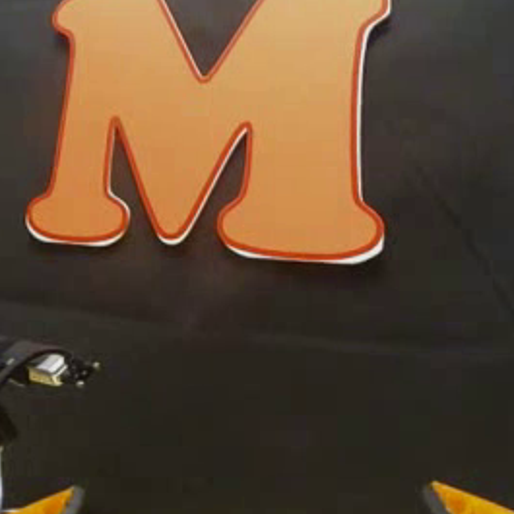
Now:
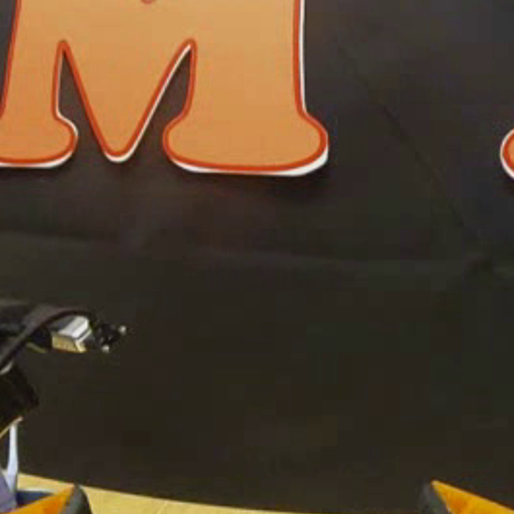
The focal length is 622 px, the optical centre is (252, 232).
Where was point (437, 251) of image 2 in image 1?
[487, 336]
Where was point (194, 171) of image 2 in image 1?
[249, 257]
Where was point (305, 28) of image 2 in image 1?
[362, 112]
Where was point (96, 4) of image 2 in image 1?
[149, 80]
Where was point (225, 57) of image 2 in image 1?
[282, 142]
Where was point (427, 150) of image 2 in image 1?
[480, 237]
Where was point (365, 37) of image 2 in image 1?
[421, 123]
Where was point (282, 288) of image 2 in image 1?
[334, 371]
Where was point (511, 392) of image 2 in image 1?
out of view
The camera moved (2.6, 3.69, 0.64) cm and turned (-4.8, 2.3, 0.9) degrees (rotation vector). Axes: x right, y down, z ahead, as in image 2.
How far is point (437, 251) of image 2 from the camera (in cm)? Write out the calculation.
In image 1: (487, 336)
Lens distortion: too large to triangulate
Estimated depth ≈ 49.9 cm
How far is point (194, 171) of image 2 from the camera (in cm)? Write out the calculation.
In image 1: (249, 257)
Lens distortion: too large to triangulate
Estimated depth ≈ 53.9 cm
